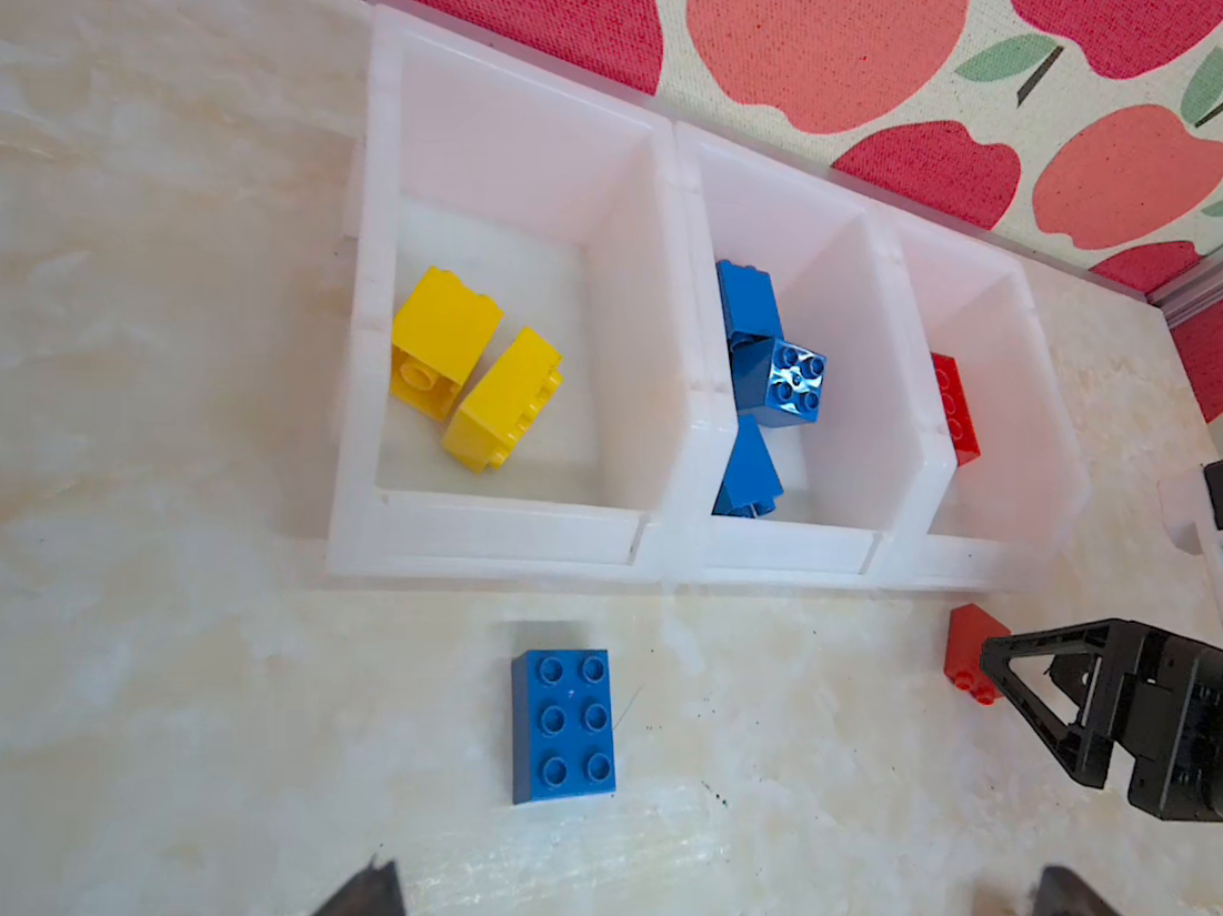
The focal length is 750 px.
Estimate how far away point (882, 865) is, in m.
0.34
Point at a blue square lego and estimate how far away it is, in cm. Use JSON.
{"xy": [557, 677], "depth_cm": 27.1}
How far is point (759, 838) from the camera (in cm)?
31.2
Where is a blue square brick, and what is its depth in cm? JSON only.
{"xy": [749, 289], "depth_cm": 38.1}
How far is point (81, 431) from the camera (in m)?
0.24
